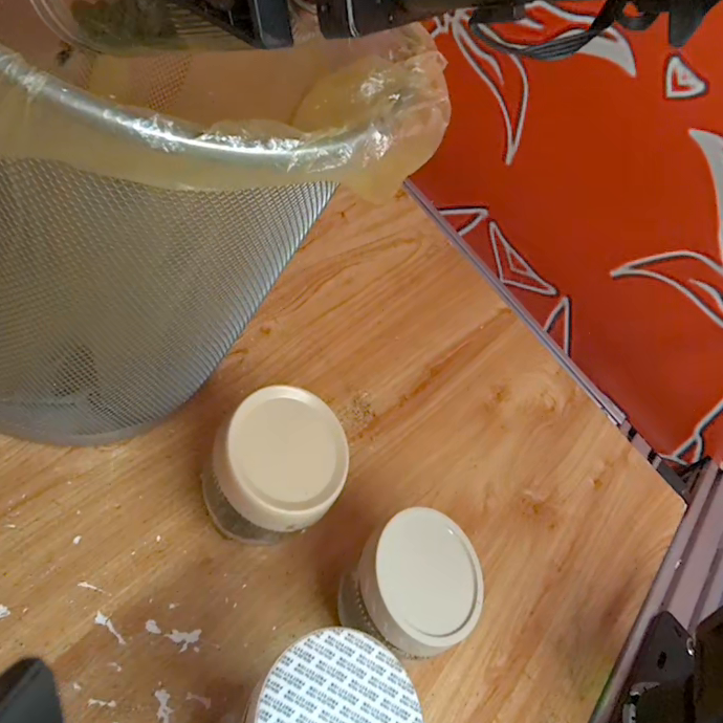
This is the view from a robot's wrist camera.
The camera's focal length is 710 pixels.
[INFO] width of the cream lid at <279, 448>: 3.1 inches.
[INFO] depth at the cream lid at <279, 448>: 17.0 inches.
